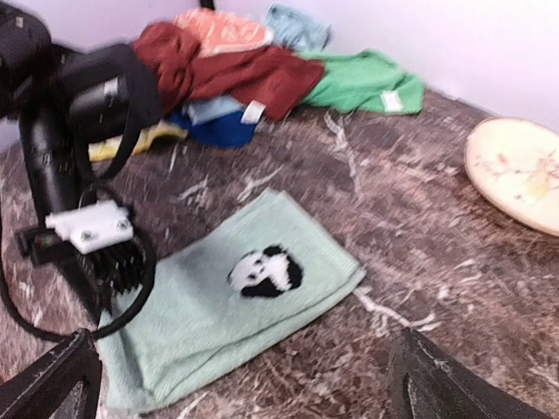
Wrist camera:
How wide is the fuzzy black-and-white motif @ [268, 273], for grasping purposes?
about 2.3 in
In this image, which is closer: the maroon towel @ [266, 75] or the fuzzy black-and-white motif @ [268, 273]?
the fuzzy black-and-white motif
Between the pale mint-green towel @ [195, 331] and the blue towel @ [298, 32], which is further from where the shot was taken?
the blue towel
